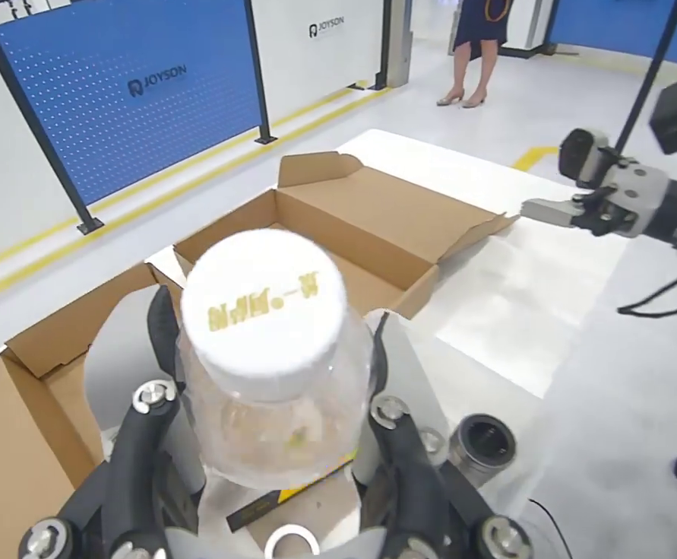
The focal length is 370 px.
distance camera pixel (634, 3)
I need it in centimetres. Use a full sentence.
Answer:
The camera is separated from pixel (634, 3) by 373.0 cm.
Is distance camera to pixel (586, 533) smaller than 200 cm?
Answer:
yes
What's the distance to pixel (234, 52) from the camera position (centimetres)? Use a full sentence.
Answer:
Looking through the camera, pixel (234, 52) is about 250.7 cm away.
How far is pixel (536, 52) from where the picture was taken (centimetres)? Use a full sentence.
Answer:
From the viewpoint of this photo, pixel (536, 52) is 449.6 cm away.
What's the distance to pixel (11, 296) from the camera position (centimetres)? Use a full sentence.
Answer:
The depth of pixel (11, 296) is 165.0 cm.
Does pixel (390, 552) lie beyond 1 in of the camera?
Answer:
yes
